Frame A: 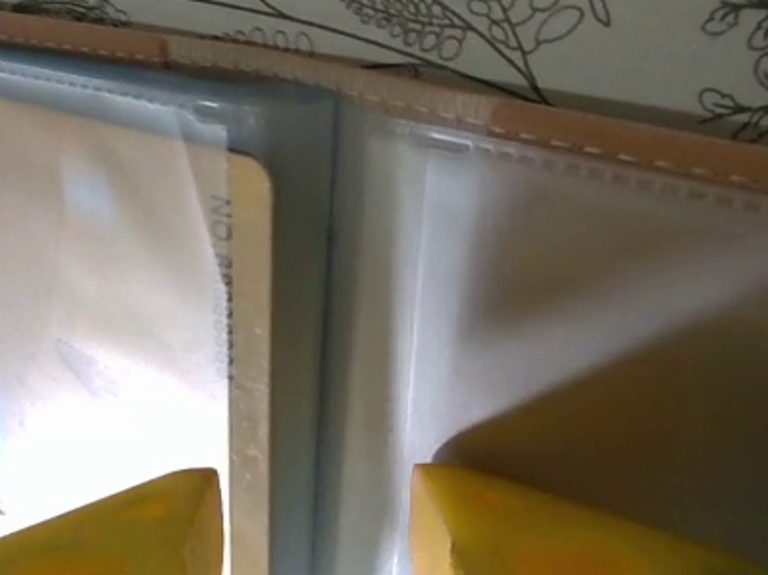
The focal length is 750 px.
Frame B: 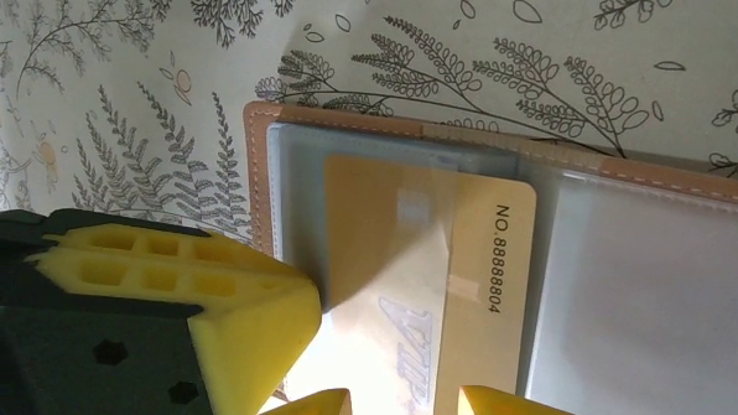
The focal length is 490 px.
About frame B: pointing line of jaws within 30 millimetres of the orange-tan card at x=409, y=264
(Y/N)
Y
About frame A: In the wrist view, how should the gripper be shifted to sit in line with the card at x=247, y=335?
The sideways and vertical offset from the gripper's axis to the card at x=247, y=335 is 8 millimetres left and 21 millimetres up.
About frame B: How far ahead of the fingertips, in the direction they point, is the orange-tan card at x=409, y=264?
The remaining forward travel before the fingers are even with the orange-tan card at x=409, y=264 is 34 millimetres.
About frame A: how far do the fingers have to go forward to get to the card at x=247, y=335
Depth-wise, along the approach, the card at x=247, y=335 lies in front of the fingers by 6 millimetres.
